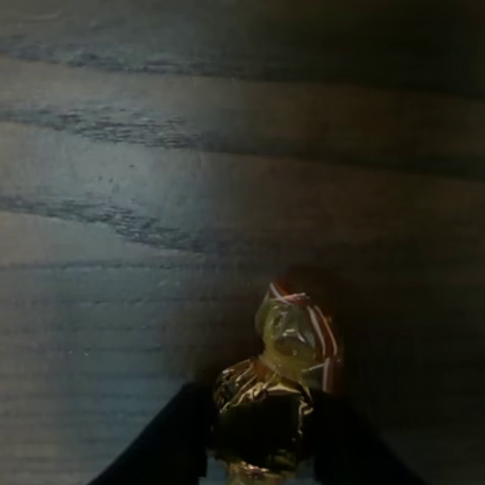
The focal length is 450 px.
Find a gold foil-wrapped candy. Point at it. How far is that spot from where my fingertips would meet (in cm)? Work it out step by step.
Where the fingertips would meet: at (267, 385), depth ≈ 9.9 cm
Gold foil-wrapped candy: at (261, 442), depth ≈ 8.5 cm
Forward = object depth - fingertip depth = 8.5 - 9.9 = -1.4 cm
Right of the fingertips ≈ -0.1 cm
Down from the fingertips ≈ 0.6 cm
Total distance = √(forward² + right² + down²) = √((-1.4)² + (-0.1)² + 0.6²) = 1.5 cm
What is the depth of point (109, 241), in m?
0.087
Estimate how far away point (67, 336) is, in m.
0.093
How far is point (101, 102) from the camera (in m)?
0.080
